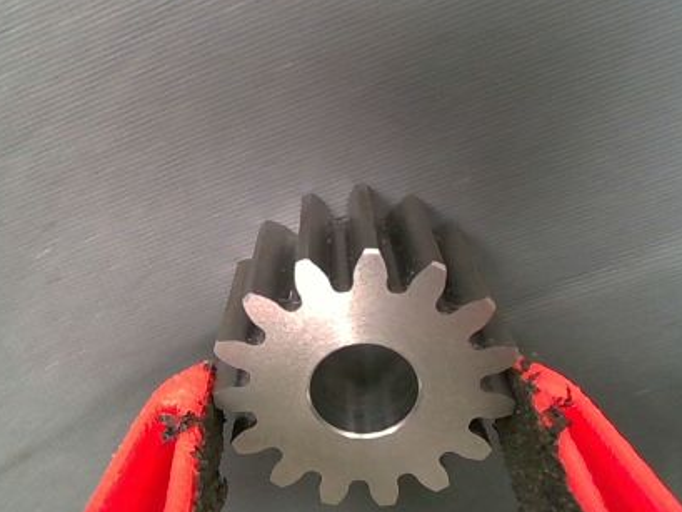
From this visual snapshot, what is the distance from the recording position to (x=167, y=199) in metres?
0.100

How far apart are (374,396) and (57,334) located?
0.186 ft

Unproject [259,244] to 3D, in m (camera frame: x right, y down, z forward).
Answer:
(-0.012, -0.002, 0.092)

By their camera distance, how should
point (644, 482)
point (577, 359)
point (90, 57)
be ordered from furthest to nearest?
point (577, 359) → point (90, 57) → point (644, 482)

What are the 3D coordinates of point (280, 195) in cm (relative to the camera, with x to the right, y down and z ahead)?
(-1.0, -0.9, 10.0)

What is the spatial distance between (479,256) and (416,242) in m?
0.025

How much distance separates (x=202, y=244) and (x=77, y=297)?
0.024m

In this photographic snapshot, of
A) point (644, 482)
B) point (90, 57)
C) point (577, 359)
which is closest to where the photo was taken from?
point (644, 482)

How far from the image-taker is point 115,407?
0.381 ft

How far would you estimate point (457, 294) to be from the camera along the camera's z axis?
0.083 m

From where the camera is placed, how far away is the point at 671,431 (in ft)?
0.396

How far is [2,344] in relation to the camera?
110 mm

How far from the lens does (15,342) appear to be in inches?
4.34

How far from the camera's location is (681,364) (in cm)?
11.5

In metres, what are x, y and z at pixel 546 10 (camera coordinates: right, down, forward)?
(0.029, -0.034, 0.090)

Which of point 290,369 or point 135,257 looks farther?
point 135,257

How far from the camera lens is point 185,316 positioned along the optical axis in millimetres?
108

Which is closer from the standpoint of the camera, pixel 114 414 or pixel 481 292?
pixel 481 292

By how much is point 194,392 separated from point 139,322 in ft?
0.094

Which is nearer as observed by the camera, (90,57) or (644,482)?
(644,482)

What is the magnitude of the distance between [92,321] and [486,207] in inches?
2.69

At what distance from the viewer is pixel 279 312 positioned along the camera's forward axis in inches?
3.07
